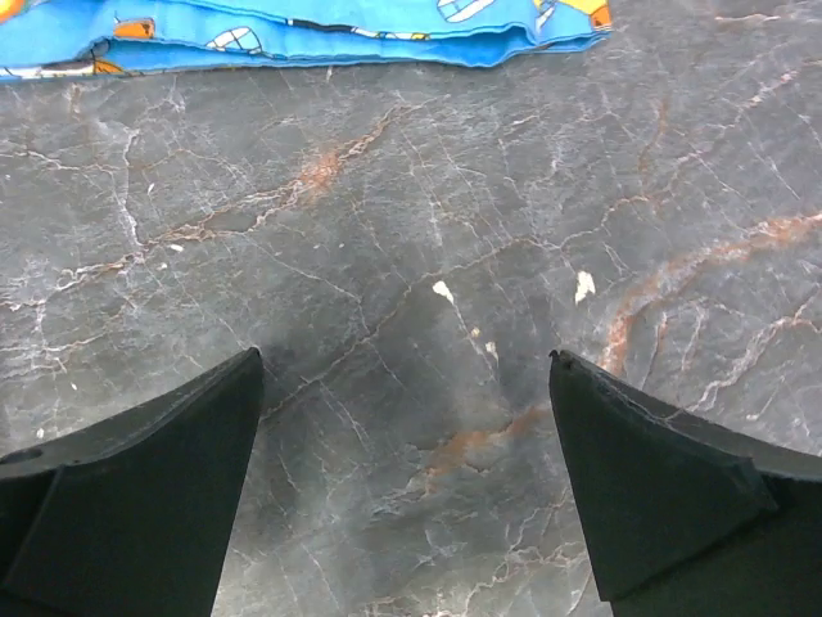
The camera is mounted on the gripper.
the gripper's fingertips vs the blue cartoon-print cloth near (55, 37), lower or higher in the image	lower
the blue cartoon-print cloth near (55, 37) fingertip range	155 mm
